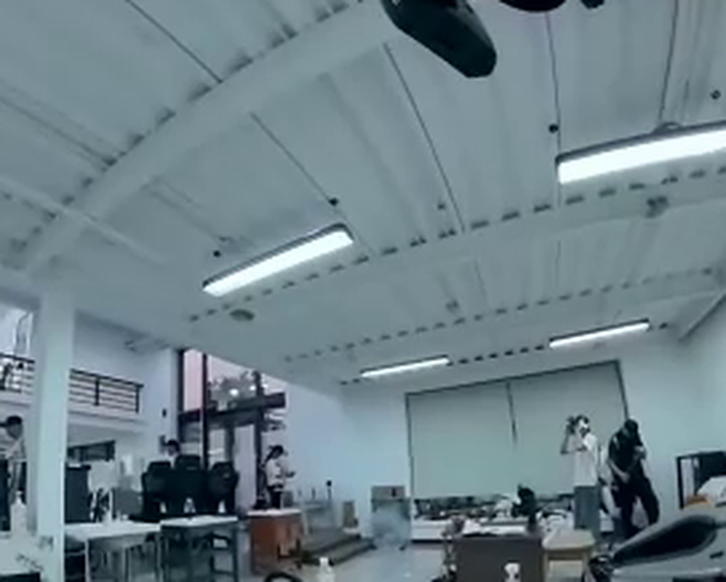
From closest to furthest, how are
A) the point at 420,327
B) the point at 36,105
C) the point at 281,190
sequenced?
the point at 36,105 → the point at 281,190 → the point at 420,327

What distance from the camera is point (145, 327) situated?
341.5 centimetres

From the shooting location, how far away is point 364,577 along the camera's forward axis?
358.6 centimetres

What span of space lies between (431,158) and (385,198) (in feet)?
1.37

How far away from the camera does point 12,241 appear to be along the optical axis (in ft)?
7.61

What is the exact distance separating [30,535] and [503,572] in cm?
268.2

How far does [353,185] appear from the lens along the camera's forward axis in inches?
103.06

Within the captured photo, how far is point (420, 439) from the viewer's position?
16.904 feet

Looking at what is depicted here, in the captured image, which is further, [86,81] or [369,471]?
[369,471]

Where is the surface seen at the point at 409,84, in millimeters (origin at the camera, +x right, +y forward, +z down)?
(249, 2025, -1015)

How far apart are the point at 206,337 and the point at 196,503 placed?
1.89 m

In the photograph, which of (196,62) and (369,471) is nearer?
(196,62)

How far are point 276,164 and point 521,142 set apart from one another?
1.42 metres

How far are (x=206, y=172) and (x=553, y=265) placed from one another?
306.0 centimetres

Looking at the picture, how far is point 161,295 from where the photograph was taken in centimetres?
341.7

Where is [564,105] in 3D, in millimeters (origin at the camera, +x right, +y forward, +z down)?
(1101, 2204, -1036)

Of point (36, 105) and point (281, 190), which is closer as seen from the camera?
point (36, 105)

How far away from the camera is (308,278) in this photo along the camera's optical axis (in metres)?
3.59

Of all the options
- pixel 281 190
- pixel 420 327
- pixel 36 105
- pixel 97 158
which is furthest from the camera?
pixel 420 327

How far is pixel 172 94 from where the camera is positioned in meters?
1.81

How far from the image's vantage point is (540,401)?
501.9 cm

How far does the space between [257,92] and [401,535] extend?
5.17 metres

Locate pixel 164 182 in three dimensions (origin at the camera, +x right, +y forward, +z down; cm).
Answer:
(-114.9, 229.0, -70.3)
